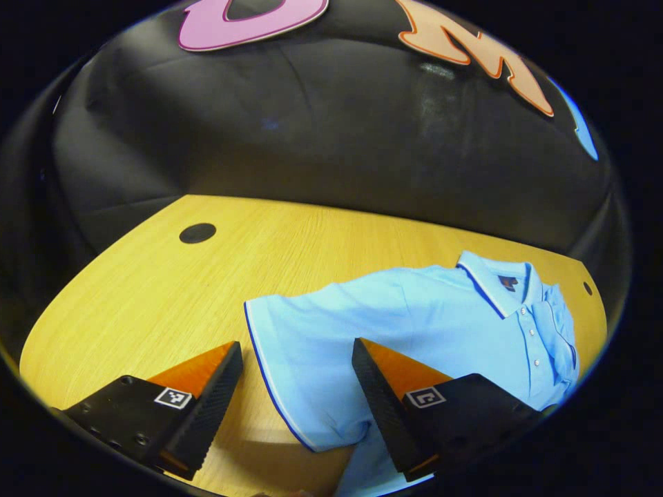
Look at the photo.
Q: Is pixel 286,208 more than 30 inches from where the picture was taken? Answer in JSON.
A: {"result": false}
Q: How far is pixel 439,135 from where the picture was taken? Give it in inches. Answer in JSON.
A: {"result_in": 9.9}
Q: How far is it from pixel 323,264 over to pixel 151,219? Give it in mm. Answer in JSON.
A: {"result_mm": 288}
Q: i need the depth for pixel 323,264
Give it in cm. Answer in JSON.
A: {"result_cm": 21.8}
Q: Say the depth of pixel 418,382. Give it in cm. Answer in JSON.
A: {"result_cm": 8.3}
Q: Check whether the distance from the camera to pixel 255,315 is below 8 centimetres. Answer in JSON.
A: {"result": false}
